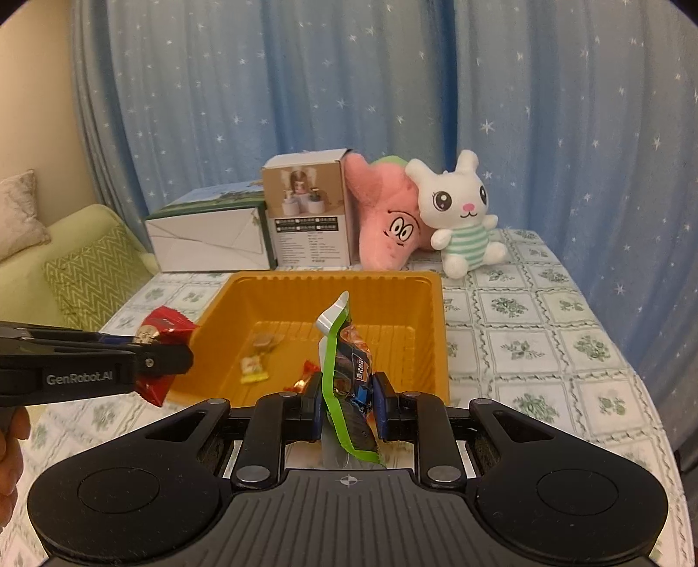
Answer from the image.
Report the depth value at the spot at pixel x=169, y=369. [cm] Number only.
14.7
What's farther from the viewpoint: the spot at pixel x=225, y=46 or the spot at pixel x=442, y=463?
spot at pixel x=225, y=46
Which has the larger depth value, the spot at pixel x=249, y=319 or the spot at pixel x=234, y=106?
spot at pixel x=234, y=106
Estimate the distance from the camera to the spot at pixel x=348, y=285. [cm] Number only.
39.1
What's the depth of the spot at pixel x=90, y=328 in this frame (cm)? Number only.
92.4
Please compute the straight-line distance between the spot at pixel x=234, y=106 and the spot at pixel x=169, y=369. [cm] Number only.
84.8
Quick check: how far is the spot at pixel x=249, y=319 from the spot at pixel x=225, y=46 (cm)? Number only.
76.4
